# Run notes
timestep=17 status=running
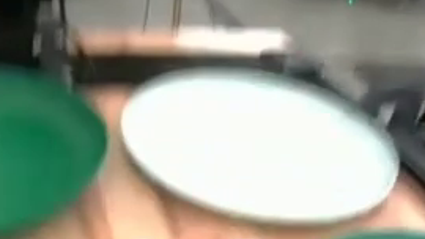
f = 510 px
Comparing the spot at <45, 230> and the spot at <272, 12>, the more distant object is the spot at <272, 12>.
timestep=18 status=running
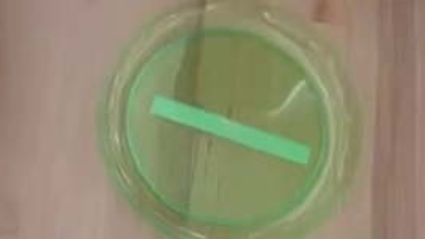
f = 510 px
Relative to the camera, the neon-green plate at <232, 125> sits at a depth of 30.6 centimeters.
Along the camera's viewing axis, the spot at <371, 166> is 31.7 centimeters out.
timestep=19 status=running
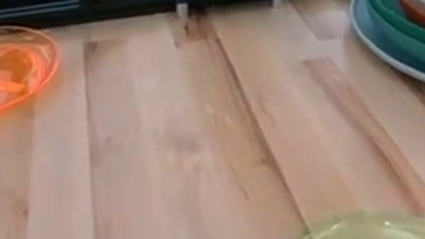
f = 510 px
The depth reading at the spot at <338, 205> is 34.7 centimeters.
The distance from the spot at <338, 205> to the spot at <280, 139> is 7.5 centimeters.
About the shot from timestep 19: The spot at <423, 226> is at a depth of 33.4 centimeters.
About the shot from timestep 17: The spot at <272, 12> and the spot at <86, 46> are 305.1 centimeters apart.
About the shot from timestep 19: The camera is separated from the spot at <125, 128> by 41.3 centimeters.
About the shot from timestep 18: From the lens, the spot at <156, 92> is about 30.3 centimeters away.
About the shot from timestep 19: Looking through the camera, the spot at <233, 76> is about 46.9 centimeters away.
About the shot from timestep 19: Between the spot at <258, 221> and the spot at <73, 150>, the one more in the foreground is the spot at <258, 221>.
